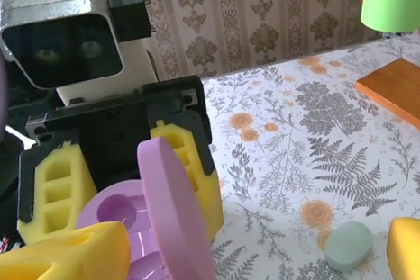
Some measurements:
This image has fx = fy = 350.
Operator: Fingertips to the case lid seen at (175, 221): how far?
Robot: About 31 mm
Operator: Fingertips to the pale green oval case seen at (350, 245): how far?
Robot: About 336 mm
